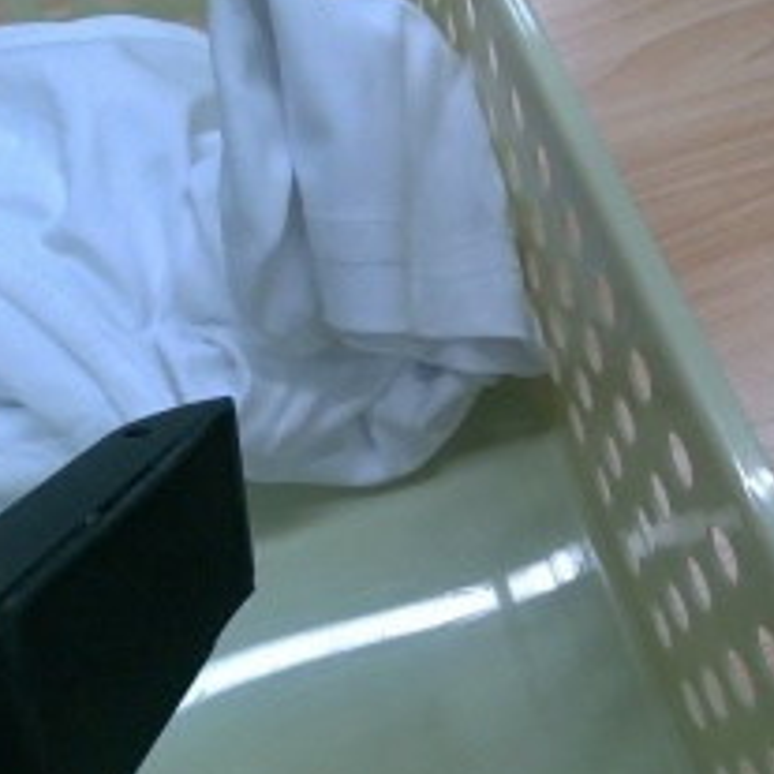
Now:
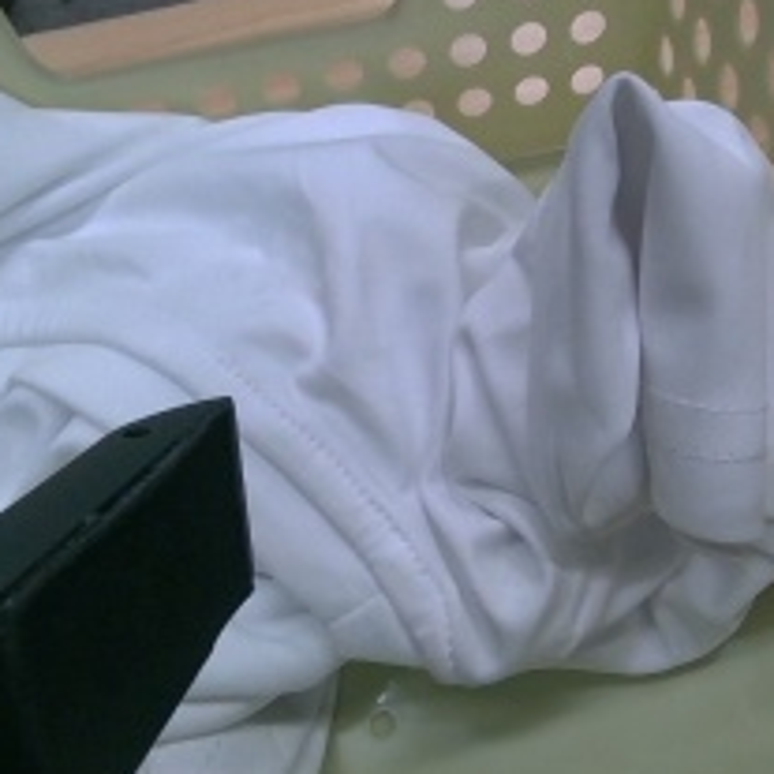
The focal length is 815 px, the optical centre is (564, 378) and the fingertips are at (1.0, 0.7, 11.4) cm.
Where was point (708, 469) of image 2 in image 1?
[348, 271]
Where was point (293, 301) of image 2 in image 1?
[38, 172]
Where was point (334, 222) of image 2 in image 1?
[72, 104]
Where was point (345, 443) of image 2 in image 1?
[85, 289]
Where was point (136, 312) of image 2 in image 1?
out of view
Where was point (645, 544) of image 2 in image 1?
[356, 370]
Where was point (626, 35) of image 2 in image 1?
out of view
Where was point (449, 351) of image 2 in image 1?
[177, 210]
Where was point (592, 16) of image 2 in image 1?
out of view
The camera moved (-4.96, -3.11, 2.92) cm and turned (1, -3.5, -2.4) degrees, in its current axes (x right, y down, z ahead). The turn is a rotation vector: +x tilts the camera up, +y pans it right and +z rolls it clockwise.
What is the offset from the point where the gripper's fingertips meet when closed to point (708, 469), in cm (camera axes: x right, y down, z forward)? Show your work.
In image 1: (348, 271)
Lens distortion: small
Without the rotation = (348, 271) rotated by (-1, 3.5, 2.4) degrees = (405, 279)
Shift in x = 405 − 708 = -303 px
Pixels from centre = 405 − 564 = -159 px
Depth = (focal length × move right − pixels from centre × move ahead) / shift = (815 × (-4.96) − (-159) × 2.92) / (-303) = (-4042.4 − (-464.28)) / (-303) = -3578.12 / (-303) = 11.8 cm
Right of the camera = (x − centre x) × depth / focal length = (708 − 564) × 11.8 / 815 = 2.1 cm
Down from the camera = (y − centre y) × depth / focal length = (469 − 378) × 11.8 / 815 = 1.3 cm
Offset = (right, down, depth) − fingertips = (2.1, 1.3, 11.8) − (1.0, 0.7, 11.4) = (1.1, 0.6, 0.4) cm
Between the fingers? yes
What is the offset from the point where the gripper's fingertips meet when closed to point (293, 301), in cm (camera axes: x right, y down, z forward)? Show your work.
In image 1: (38, 172)
Lens distortion: small
Without the rotation = (38, 172) rotated by (-1, 3.5, 2.4) degrees = (116, 174)
Shift in x = 116 − 293 = -177 px
Pixels from centre = 116 − 564 = -448 px
Depth = (focal length × move right − pixels from centre × move ahead) / shift = (815 × (-4.96) − (-448) × 2.92) / (-177) = (-4042.4 − (-1308.16)) / (-177) = -2734.24 / (-177) = 15.4 cm
Right of the camera = (x − centre x) × depth / focal length = (293 − 564) × 15.4 / 815 = -5.1 cm
Down from the camera = (y − centre y) × depth / focal length = (301 − 378) × 15.4 / 815 = -1.5 cm
Offset = (right, down, depth) − fingertips = (-5.1, -1.5, 15.4) − (1.0, 0.7, 11.4) = (-6.1, -2.2, 4.0) cm
Between the fingers? no
